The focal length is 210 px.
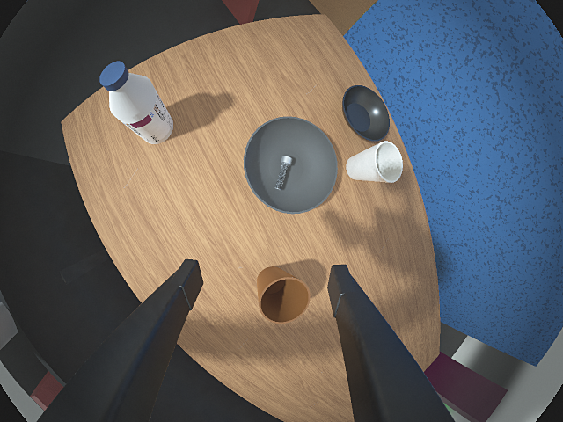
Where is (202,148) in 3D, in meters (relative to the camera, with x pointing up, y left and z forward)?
(0.107, 0.133, 0.320)

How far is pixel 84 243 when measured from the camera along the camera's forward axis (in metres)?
0.346

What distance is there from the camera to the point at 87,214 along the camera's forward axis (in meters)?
0.405

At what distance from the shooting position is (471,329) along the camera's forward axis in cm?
59.8

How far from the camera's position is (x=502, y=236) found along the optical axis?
0.378 m

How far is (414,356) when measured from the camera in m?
0.561

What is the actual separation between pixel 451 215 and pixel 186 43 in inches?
36.71

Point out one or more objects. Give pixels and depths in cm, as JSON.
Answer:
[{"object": "cup", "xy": [281, 295], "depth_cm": 35.3}, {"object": "bolt", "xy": [282, 170], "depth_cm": 34.1}, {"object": "bowl", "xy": [303, 170], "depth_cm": 36.9}, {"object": "bottle", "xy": [136, 103], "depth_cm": 16.6}]

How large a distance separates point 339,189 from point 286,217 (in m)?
0.122

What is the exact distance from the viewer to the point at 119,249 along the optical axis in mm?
284

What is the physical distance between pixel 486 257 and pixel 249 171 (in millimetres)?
833

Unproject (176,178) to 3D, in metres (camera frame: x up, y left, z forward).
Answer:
(0.054, 0.176, 0.311)

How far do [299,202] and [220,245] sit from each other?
155 millimetres

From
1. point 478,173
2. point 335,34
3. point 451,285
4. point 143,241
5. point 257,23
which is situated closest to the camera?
point 143,241

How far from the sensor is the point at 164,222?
0.309 metres

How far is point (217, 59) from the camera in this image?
1.020 feet

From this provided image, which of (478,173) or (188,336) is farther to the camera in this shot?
(478,173)

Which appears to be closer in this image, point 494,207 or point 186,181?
point 186,181
